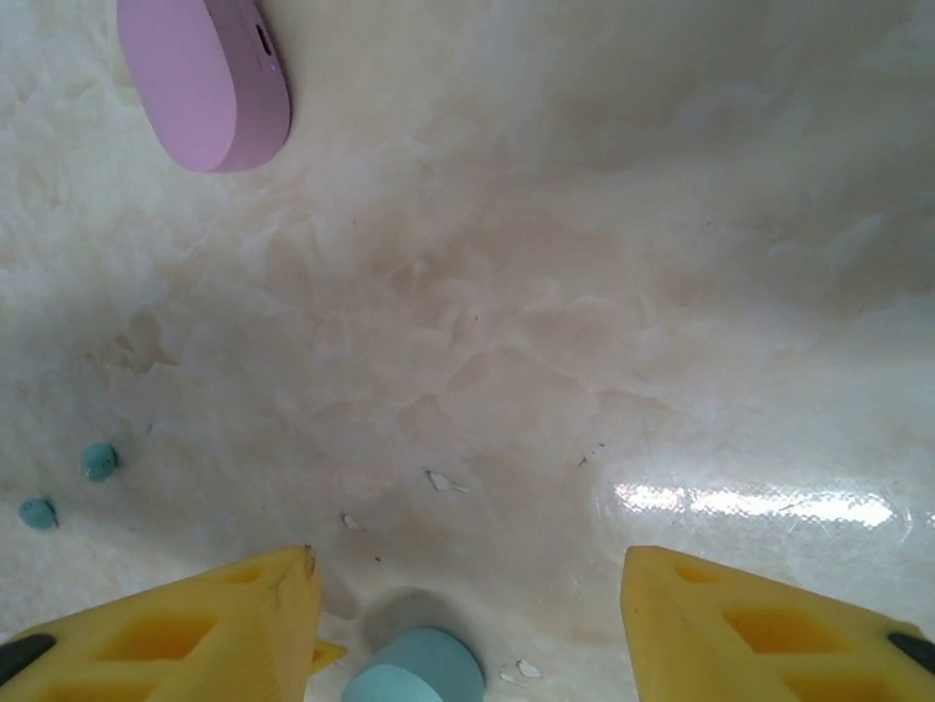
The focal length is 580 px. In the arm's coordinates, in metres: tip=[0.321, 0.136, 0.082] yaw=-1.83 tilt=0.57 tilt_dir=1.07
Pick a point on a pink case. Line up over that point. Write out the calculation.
Pink case: pixel (202, 62)
Where the gripper would land: (613, 417)
Error right in the picture ≈ -0.112 m
Error up in the picture ≈ 0.090 m
Picture right, in the arm's axes = (cos(yaw), sin(yaw)) = (cos(-1.83), sin(-1.83)) = (-0.256, -0.967)
Picture up, in the arm's axes = (-sin(yaw), cos(yaw)) = (0.967, -0.256)
Move = error right * picture right + error up * picture up = -0.112 * (-0.256, -0.967) + 0.090 * (0.967, -0.256) = (0.116, 0.085) m
Goal = tip + move = (0.321, 0.136) + (0.116, 0.085) = (0.437, 0.221) m
Distance to move = sqrt(0.116^2 + 0.085^2) = 0.144 m
Lined up before moving (within 0.02 m)? 0.144 >= 0.02, so no
